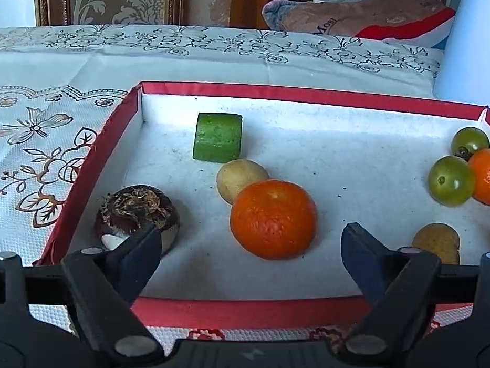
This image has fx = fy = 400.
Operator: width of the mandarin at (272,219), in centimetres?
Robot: 4.3 centimetres wide.
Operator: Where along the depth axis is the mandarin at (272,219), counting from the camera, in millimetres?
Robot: Around 183 millimetres.
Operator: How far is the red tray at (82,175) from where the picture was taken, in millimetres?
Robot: Roughly 190 millimetres.
